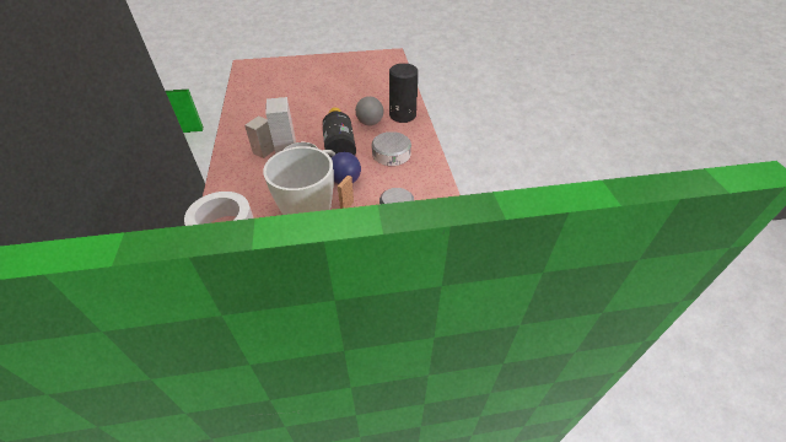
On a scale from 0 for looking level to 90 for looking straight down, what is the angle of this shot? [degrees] 47 deg.
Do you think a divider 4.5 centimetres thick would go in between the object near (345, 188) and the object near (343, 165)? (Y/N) N.
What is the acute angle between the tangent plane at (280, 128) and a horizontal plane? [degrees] 90 deg.
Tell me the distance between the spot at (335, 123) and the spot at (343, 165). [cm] 13.5 centimetres.
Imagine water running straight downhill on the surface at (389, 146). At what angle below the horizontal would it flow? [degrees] 1 deg.
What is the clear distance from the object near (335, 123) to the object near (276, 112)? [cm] 6.0 centimetres.
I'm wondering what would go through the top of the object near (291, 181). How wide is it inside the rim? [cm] 11.0 centimetres.
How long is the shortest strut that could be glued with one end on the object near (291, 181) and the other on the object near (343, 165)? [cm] 1.8 centimetres.
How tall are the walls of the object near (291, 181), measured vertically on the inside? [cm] 9.5 centimetres.
